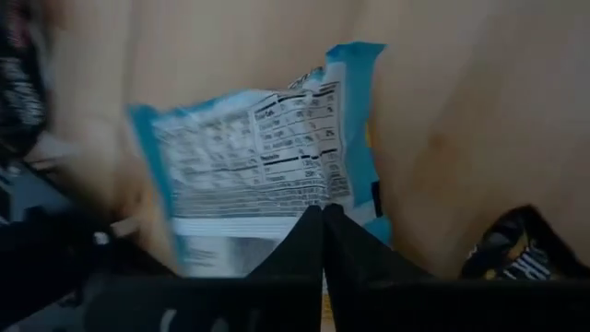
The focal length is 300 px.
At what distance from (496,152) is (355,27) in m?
0.085

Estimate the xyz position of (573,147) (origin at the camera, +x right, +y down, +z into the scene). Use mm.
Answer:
(112, -9, 120)

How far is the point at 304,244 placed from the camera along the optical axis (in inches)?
2.84

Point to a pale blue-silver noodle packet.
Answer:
(250, 166)

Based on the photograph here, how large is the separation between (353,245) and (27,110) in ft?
0.963

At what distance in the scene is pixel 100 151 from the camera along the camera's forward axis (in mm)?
230

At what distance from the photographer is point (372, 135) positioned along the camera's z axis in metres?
0.148

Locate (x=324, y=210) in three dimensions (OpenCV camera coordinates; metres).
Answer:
(0.009, 0.014, 0.099)

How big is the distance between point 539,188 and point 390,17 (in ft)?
0.325

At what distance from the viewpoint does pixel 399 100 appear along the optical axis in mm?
139

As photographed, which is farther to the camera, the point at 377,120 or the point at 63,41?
the point at 63,41

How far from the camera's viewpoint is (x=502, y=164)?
131mm

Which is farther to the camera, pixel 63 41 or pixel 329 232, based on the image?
pixel 63 41

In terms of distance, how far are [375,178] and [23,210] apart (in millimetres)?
299

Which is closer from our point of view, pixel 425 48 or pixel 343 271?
pixel 343 271

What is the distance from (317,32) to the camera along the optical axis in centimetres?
14.5

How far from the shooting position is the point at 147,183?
21.9cm

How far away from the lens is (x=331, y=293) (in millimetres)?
86
